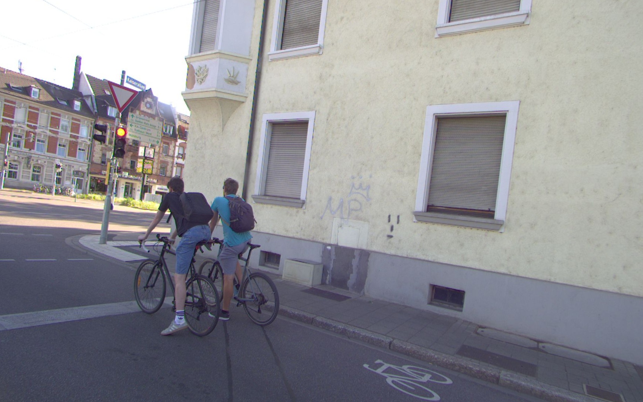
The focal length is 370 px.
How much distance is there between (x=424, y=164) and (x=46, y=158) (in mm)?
58844

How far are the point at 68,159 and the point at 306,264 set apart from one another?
57.8 metres

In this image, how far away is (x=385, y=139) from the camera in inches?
286

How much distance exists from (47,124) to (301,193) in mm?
56714

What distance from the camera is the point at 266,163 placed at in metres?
8.99

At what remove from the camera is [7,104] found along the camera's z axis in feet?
154

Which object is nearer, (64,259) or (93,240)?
(64,259)

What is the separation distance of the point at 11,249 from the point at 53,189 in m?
47.7

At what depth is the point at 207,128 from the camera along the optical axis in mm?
10048

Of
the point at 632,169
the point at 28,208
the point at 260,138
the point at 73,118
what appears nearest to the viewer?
the point at 632,169

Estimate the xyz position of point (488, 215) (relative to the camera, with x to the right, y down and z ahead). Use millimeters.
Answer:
(2868, 241, 6286)

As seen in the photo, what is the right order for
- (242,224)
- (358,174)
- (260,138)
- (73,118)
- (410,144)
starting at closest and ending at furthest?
(242,224), (410,144), (358,174), (260,138), (73,118)

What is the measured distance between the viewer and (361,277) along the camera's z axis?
23.6 feet

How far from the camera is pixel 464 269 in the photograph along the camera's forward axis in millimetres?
6199

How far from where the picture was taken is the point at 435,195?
22.3ft

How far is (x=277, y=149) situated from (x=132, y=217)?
1683 centimetres

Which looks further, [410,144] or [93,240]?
[93,240]

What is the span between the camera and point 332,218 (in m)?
7.75

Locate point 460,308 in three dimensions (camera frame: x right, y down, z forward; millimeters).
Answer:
(3323, 2460, 8630)

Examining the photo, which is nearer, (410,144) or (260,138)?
(410,144)

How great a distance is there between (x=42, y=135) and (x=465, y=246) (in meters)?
59.9

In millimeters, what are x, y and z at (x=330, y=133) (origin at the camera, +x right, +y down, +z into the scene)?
(194, -1384, 7975)

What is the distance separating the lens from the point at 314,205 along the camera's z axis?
8015mm
